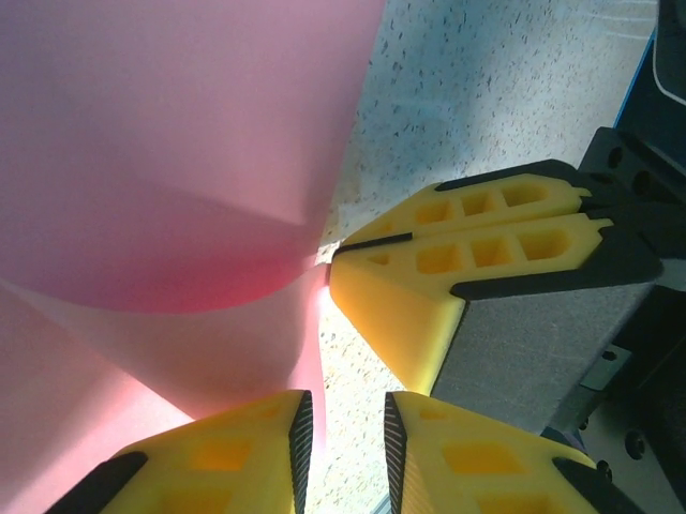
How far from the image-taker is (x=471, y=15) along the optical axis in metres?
0.143

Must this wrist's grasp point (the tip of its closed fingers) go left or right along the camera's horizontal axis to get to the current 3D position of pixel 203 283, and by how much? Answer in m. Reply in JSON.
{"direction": "left", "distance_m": 0.034}

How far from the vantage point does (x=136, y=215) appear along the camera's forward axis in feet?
0.257

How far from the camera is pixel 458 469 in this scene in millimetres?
72

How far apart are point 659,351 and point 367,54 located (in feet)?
0.337

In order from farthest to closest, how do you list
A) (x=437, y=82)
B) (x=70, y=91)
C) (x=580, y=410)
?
(x=437, y=82)
(x=580, y=410)
(x=70, y=91)

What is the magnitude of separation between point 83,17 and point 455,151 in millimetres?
143

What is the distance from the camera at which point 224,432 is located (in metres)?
0.070

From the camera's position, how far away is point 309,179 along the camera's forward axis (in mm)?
111

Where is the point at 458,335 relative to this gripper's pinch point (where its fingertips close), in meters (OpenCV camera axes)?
(0.024, -0.017, -0.003)

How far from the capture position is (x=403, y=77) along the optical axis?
12.6 cm

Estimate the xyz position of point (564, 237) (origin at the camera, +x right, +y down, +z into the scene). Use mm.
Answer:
(49, -4, 93)

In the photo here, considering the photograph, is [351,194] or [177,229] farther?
[351,194]

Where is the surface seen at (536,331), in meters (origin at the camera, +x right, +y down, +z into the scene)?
(0.040, 0.016, 0.086)

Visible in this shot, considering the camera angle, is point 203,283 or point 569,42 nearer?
point 203,283

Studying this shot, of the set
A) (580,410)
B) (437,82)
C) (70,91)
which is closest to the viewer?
(70,91)

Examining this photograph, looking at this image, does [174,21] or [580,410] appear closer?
[174,21]

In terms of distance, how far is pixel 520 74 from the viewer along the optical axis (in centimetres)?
19.7

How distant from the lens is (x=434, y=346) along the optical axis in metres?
0.092

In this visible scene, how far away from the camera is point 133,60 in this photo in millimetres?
67

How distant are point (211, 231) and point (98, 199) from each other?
0.026 metres

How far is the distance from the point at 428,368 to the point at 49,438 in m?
0.080

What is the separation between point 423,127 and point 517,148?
4.53 inches

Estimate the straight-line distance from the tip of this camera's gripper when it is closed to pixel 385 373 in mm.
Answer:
124

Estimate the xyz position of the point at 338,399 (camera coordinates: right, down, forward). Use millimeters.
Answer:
(-2, 62, 181)

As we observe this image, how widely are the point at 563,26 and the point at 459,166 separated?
0.361ft

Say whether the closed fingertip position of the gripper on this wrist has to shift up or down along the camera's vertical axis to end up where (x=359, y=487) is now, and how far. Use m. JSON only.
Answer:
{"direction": "down", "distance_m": 0.108}
